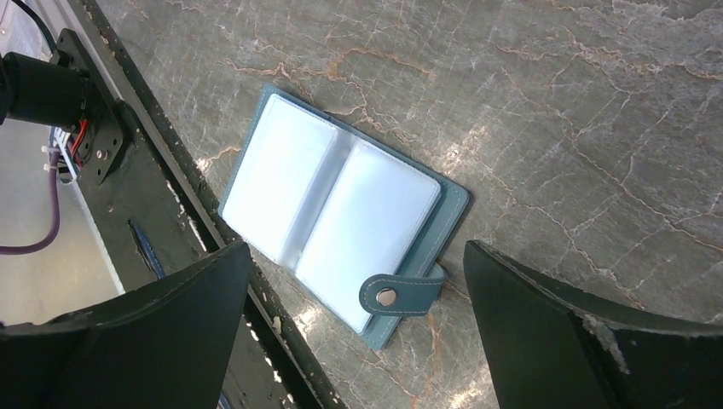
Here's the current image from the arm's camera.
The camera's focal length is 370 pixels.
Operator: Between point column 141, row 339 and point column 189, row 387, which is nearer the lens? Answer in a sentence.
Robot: Point column 141, row 339 is closer.
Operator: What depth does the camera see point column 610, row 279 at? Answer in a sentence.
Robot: It's 15.8 centimetres away.
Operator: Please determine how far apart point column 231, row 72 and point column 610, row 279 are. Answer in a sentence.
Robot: The distance is about 28.0 centimetres.
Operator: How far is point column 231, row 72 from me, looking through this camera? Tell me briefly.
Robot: About 28.6 centimetres from the camera.
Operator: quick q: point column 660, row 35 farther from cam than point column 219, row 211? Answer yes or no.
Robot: no
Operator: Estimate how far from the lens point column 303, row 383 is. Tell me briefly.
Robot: 24.9 centimetres, roughly.
